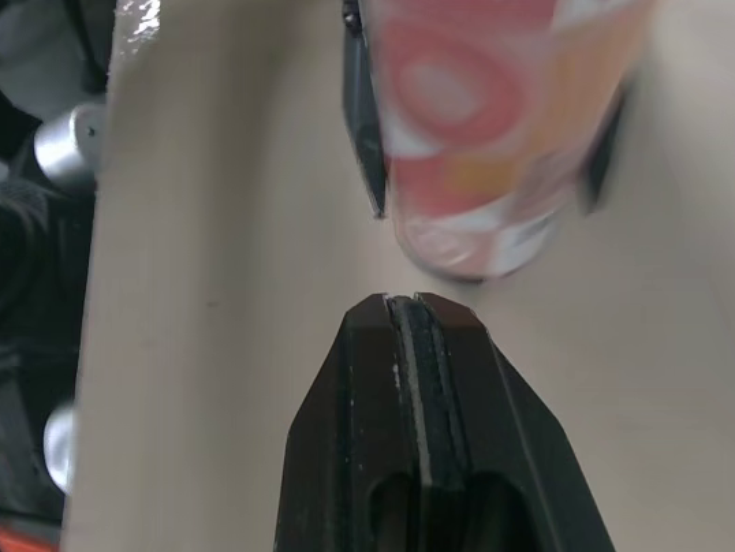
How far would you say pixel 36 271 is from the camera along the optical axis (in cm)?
35.6

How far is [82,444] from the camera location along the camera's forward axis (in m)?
0.22

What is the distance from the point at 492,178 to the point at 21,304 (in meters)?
0.34

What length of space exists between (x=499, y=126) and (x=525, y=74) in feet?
0.06

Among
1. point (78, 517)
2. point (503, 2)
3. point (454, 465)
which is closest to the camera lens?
point (454, 465)

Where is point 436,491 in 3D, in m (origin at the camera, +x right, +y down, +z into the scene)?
(0.007, 0.022, 0.056)

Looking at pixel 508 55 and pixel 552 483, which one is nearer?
pixel 552 483

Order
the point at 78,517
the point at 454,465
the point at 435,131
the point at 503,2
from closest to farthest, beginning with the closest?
the point at 454,465, the point at 503,2, the point at 435,131, the point at 78,517

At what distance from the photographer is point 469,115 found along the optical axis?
121mm

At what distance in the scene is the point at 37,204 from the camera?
1.230 feet

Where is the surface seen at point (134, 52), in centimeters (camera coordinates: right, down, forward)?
(-12.8, -12.3, 28.6)

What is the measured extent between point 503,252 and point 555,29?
0.11m

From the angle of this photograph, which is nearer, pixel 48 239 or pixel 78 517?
pixel 78 517

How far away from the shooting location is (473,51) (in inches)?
3.85

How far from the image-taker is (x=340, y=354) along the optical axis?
0.236 ft

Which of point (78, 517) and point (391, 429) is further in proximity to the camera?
point (78, 517)

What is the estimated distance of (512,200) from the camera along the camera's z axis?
0.15 metres

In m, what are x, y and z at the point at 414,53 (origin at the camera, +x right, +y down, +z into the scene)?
(0.009, -0.044, 0.105)

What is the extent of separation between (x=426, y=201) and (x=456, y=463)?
0.381ft

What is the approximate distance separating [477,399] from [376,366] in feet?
0.04

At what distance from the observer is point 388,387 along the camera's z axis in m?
0.07

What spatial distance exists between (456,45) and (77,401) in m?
0.21

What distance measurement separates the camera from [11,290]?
0.34m
